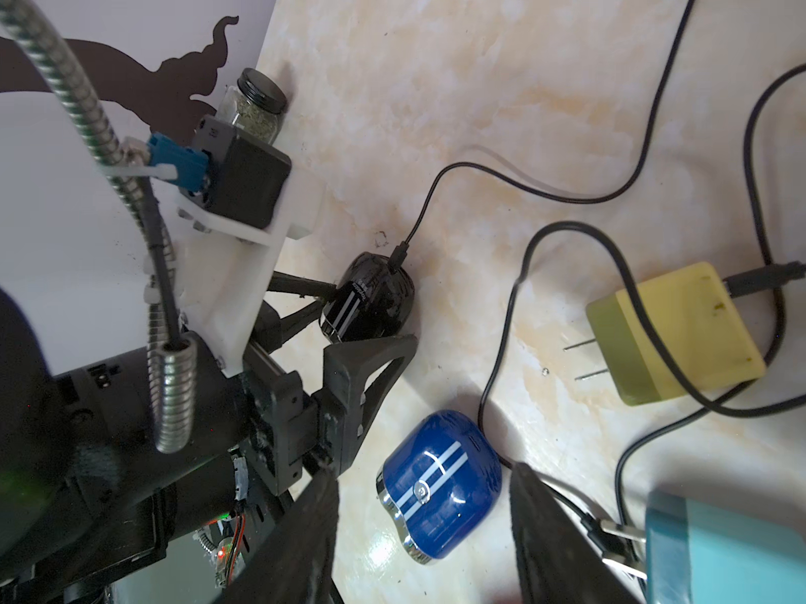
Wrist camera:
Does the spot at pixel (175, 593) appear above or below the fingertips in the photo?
below
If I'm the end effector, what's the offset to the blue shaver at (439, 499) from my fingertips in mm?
right by 7 mm, then down by 79 mm, then forward by 50 mm
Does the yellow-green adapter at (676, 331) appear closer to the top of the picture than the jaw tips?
yes
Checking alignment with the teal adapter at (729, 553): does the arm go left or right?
right
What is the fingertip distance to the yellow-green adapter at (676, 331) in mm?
104 mm
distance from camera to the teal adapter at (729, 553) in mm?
115 mm
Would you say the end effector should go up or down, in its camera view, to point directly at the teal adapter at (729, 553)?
down
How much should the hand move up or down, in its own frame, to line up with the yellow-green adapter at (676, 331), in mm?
up by 20 mm
